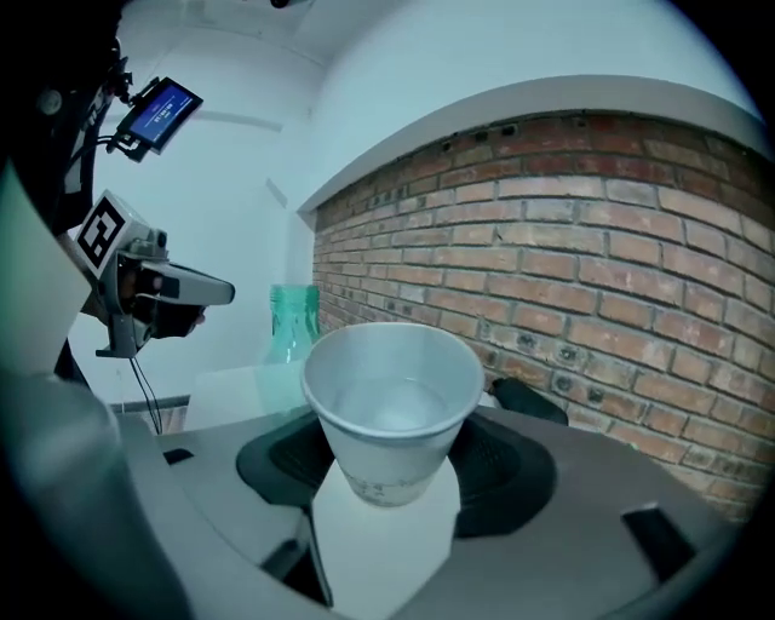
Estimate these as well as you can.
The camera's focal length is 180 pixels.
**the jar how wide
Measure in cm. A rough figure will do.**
About 6 cm

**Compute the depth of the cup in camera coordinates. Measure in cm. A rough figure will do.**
About 10 cm

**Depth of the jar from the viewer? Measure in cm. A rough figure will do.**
About 20 cm

